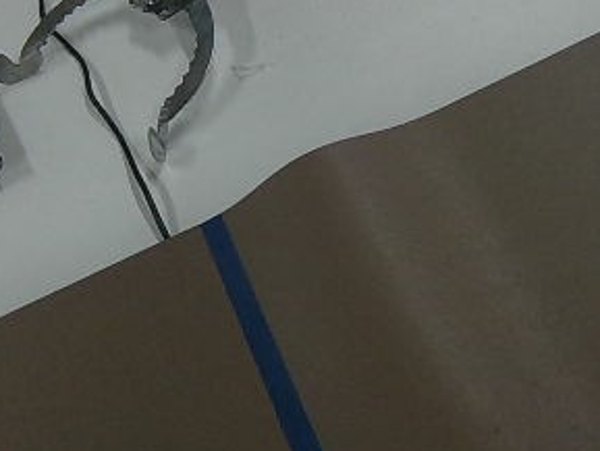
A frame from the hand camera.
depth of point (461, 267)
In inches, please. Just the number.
14.3
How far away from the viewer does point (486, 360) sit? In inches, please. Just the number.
13.4
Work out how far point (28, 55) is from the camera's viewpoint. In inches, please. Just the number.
24.4
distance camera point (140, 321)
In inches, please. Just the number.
15.1
